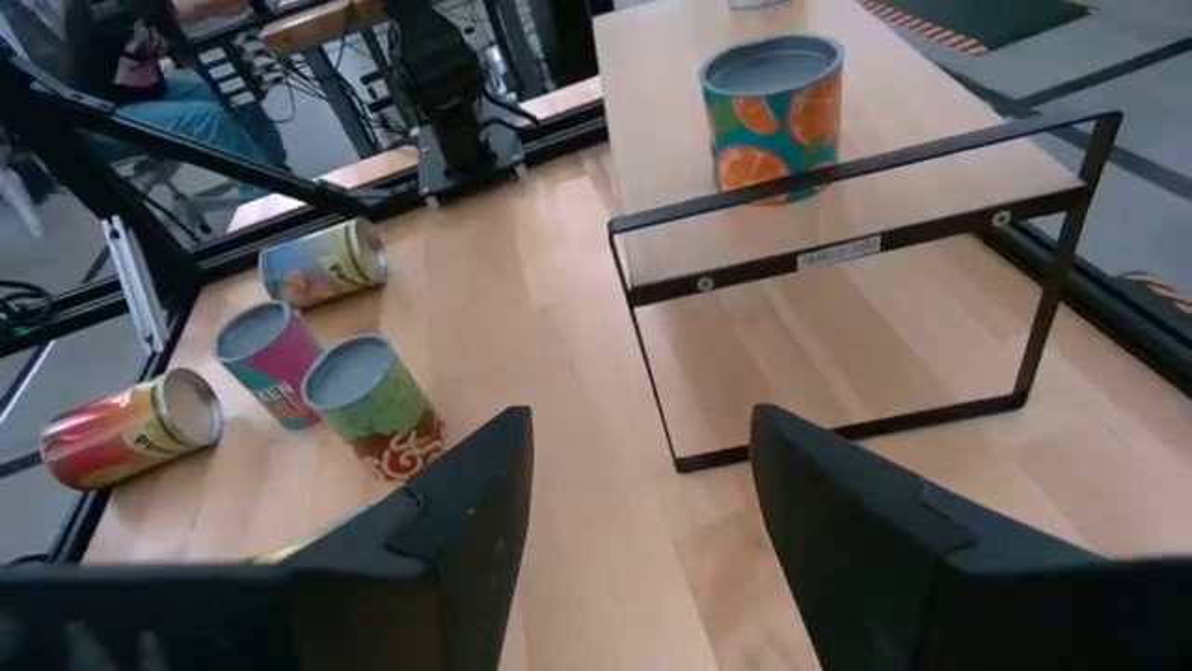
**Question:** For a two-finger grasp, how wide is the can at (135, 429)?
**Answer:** ~6.2 centimetres

